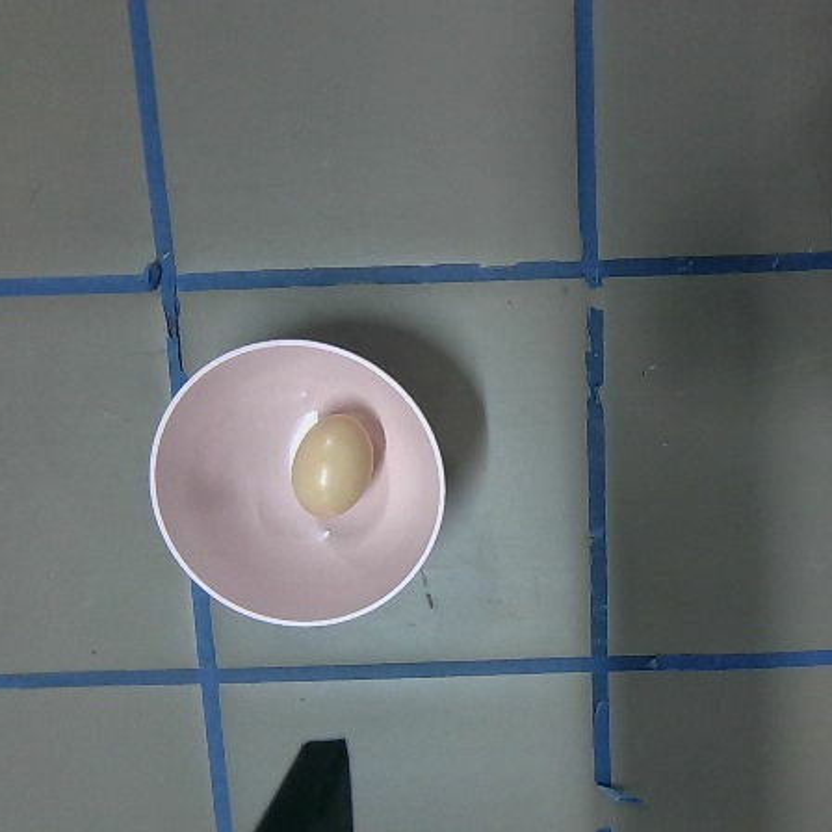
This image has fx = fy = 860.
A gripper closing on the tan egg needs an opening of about 48 mm.
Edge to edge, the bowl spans 145 mm.
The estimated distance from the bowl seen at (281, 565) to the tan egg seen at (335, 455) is 70 mm.
